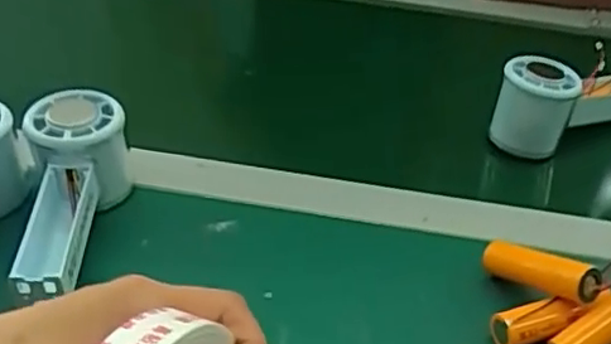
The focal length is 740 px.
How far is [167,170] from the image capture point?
54.2 centimetres

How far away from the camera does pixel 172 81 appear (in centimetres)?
100.1

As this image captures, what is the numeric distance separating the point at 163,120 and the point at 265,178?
1.889 feet

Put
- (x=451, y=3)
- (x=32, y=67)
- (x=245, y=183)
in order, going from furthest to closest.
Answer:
(x=32, y=67)
(x=451, y=3)
(x=245, y=183)

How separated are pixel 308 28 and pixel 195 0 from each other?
0.13 m

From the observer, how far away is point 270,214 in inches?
19.54

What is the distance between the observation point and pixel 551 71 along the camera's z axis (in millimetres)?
548

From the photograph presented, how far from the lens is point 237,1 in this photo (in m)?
0.85

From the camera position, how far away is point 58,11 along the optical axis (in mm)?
934

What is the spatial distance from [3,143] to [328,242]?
208mm

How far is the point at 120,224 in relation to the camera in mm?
499

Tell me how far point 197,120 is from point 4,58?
0.26 m

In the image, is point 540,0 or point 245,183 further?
point 540,0

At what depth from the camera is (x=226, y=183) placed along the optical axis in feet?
1.74

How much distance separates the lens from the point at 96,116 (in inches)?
18.53

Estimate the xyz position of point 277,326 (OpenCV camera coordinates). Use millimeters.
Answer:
(-15, 86, 406)

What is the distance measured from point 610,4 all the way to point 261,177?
50.4cm

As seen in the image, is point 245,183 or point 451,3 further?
point 451,3

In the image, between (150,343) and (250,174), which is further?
(250,174)

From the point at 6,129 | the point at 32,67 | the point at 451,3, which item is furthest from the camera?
the point at 32,67

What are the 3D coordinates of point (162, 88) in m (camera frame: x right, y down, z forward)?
(-0.186, -0.107, 1.012)

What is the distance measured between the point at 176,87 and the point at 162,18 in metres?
0.12

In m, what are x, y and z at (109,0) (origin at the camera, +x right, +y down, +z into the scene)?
(-0.225, -0.196, 0.908)
